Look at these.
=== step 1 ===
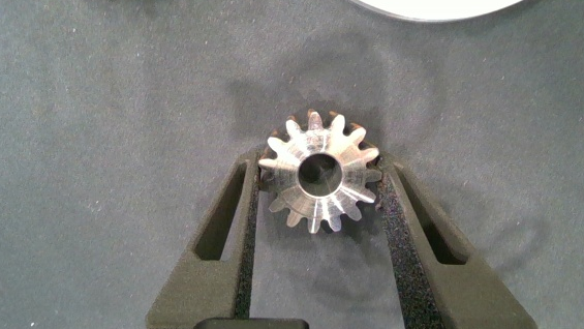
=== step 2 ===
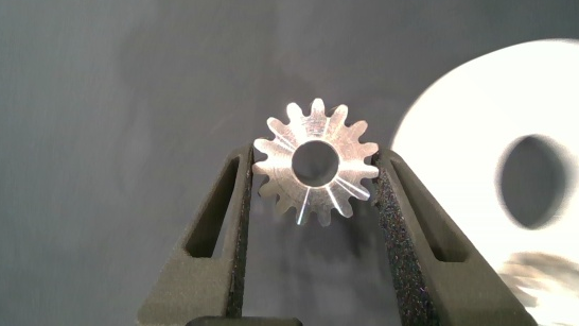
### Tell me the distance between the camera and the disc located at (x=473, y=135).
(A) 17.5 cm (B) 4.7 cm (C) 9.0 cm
(A)

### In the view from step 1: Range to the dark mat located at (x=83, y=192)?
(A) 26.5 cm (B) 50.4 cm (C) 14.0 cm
(C)

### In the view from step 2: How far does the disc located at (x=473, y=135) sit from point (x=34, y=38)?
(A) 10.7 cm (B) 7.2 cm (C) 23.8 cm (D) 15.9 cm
(C)

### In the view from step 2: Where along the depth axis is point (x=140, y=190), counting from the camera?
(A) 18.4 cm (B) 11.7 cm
(A)

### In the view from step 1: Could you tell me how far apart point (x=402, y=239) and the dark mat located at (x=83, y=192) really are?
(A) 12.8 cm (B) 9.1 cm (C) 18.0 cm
(A)

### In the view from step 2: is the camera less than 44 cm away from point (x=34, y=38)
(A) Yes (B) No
(A)

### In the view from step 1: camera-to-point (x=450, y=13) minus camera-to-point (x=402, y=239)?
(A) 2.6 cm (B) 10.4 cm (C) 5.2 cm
(A)

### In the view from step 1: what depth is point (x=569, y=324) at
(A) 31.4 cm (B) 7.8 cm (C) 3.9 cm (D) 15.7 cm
(D)

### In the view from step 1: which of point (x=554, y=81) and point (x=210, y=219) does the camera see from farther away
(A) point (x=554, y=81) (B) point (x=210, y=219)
(A)

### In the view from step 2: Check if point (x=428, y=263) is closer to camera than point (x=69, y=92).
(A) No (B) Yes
(B)

